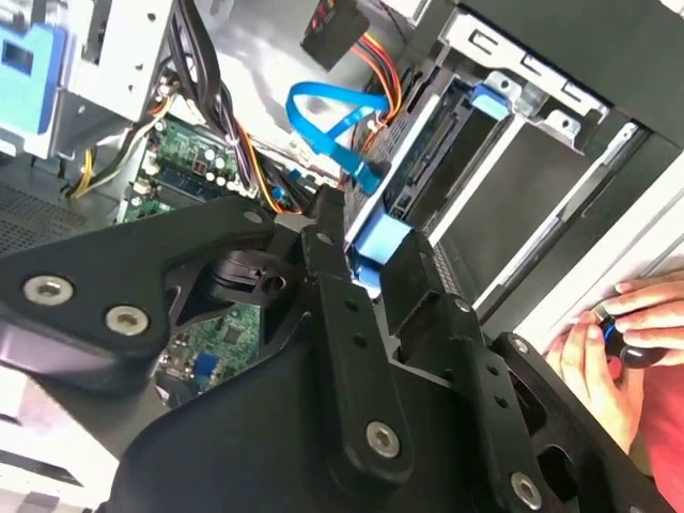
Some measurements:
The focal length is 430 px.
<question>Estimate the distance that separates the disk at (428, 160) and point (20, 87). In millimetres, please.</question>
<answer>179 mm</answer>
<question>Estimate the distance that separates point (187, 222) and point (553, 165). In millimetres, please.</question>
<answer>221 mm</answer>
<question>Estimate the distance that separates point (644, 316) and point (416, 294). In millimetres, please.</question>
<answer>382 mm</answer>
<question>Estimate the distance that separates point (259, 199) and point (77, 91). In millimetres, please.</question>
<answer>178 mm</answer>
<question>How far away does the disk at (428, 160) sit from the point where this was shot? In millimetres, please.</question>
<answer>209 mm</answer>
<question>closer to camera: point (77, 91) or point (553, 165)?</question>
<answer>point (77, 91)</answer>
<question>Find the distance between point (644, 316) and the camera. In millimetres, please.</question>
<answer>403 mm</answer>
